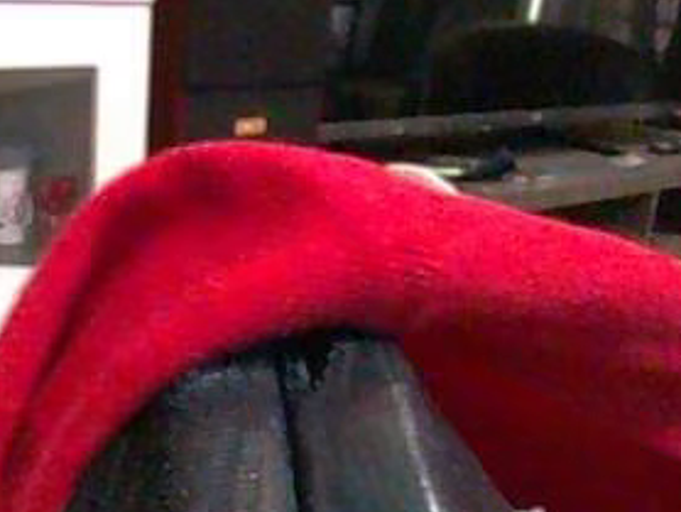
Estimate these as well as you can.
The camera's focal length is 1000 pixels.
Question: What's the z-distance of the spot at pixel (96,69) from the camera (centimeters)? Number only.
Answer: 100.9

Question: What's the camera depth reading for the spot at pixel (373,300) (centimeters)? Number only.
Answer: 7.4

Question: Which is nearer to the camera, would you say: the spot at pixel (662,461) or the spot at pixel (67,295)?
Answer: spot at pixel (67,295)

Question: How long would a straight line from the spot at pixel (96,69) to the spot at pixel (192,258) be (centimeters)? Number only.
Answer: 98.4

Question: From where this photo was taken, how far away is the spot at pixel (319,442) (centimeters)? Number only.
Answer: 6.9

